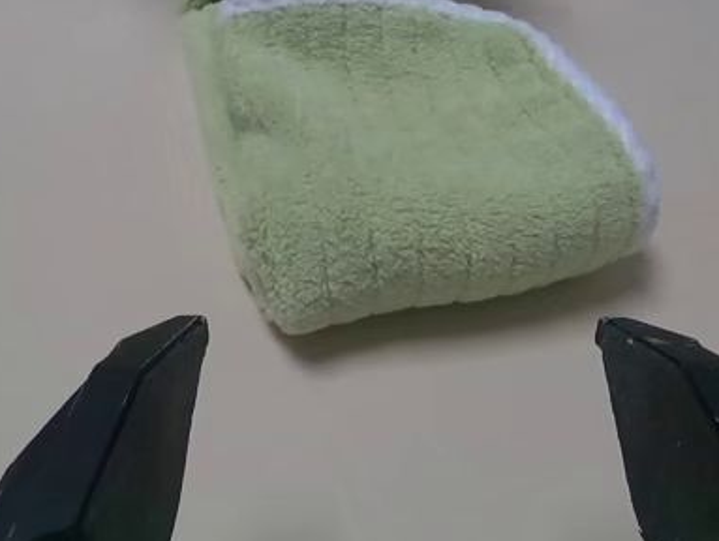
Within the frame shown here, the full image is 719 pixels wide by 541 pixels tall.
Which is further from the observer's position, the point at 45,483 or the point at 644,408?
the point at 644,408

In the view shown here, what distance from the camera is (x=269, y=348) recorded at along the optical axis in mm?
202

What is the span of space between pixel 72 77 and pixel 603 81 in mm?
216

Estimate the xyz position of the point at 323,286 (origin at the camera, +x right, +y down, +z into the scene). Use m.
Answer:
(-0.010, 0.004, 0.196)

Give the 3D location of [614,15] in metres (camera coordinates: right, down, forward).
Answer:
(0.122, -0.122, 0.359)

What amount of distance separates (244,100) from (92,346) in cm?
9.3

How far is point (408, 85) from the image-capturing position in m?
0.252

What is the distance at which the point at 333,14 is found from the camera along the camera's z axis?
0.871ft

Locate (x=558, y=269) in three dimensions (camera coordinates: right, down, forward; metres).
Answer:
(0.058, 0.000, 0.217)

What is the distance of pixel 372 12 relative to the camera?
268mm

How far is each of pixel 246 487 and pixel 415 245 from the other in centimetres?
7.8

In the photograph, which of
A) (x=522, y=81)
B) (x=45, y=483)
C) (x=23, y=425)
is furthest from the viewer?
(x=522, y=81)

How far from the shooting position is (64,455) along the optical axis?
0.271ft

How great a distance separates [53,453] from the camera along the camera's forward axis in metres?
0.083

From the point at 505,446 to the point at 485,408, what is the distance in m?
0.012

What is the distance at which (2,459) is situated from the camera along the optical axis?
0.554 ft

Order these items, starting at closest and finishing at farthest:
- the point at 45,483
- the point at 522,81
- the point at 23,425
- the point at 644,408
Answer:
the point at 45,483 → the point at 644,408 → the point at 23,425 → the point at 522,81

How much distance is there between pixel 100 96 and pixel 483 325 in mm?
162

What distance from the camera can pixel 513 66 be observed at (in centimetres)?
25.7

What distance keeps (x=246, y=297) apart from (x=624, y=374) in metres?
0.123

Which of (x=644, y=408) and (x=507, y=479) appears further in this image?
(x=507, y=479)

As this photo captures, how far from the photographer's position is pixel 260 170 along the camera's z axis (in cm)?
21.7
